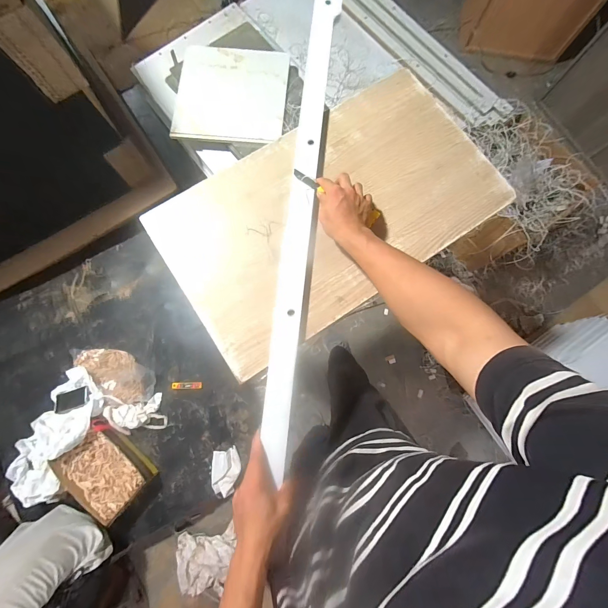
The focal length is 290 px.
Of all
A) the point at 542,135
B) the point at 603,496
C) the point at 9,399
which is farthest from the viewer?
the point at 9,399

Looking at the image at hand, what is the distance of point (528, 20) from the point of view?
1357 millimetres

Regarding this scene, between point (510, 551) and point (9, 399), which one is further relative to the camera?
point (9, 399)

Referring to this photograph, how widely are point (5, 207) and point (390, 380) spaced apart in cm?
185.3

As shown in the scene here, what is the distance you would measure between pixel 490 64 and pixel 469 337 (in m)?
1.992

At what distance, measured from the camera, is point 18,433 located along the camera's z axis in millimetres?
1270

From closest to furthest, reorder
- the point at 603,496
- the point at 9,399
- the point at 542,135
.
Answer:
the point at 603,496 < the point at 542,135 < the point at 9,399

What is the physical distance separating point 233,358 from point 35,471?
1.269 m

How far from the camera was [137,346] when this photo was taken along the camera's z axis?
4.386 feet

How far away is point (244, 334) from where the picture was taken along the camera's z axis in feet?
1.789

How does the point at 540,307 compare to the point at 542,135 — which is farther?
the point at 540,307

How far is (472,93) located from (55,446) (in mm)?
2133

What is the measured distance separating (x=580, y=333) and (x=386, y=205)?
3.424 feet

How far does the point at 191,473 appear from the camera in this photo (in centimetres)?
122.9

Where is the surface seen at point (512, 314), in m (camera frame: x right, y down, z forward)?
(1.036, 0.052, 1.452)

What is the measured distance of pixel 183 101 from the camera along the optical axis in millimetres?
1189

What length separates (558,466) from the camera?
0.647 ft

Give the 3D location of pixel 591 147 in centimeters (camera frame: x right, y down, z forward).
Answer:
(147.6, -80.3, 149.7)

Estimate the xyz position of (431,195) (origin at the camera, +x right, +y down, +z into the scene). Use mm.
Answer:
(255, -218, 585)

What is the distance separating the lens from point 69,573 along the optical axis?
0.960 meters

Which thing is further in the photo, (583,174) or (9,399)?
(9,399)

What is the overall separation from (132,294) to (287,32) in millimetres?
1365

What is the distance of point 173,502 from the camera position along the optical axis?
1.204 metres
